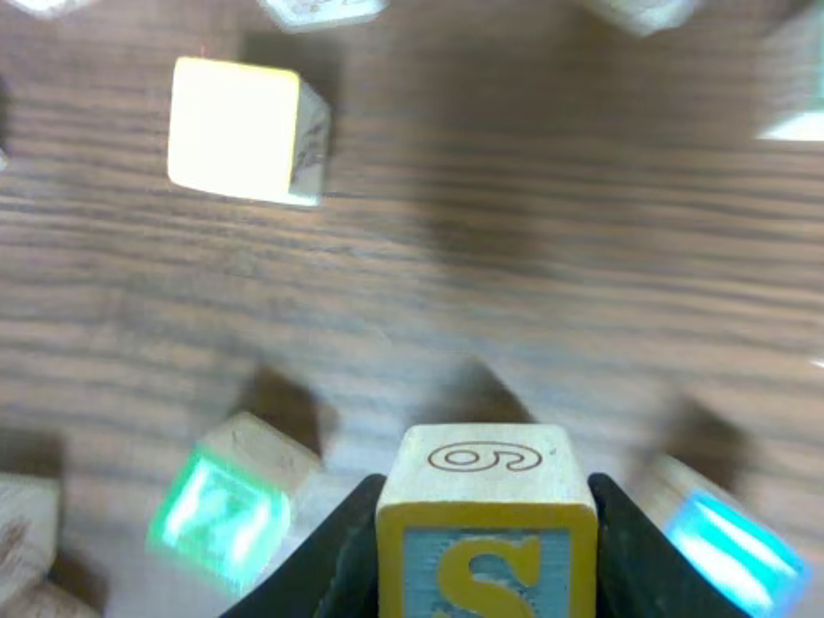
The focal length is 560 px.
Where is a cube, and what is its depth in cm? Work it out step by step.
Pixel: (486, 524)
Endpoints: (376, 521), (596, 521)
Size in the image = 596 - 376 = 220 px
Real size ≈ 3.0 cm
Distance = focal length × real size / size in the image = 560 × 3.0 / 220 = 7.6 cm
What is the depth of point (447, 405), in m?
0.174
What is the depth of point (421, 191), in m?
0.168
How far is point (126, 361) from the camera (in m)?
0.172
